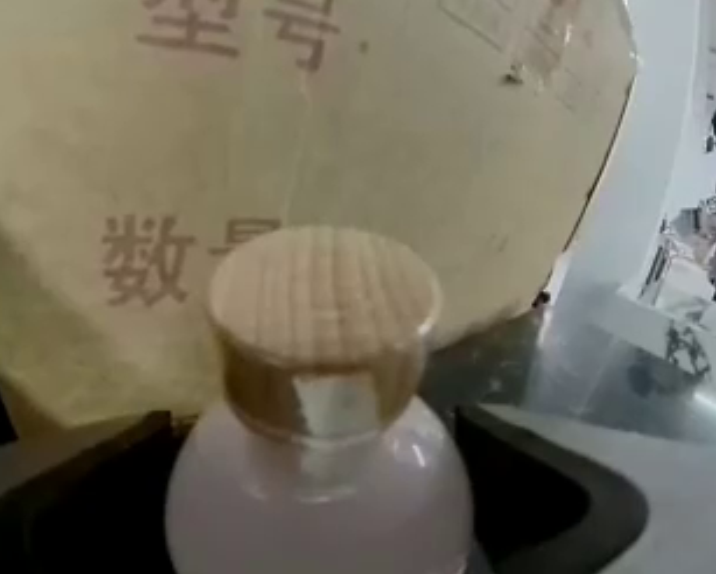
Q: The point at column 169, row 243 or the bottle at pixel column 320, row 521: which one is nearer the camera?
A: bottle at pixel column 320, row 521
Q: Can you tell me which is farther away, the cardboard box at pixel column 276, row 8 or the point at column 490, row 197?
A: point at column 490, row 197
Q: what is distance of the point at column 183, row 36 to the camera
Give it in cm. Roughly is fine. Just the number.
A: 7
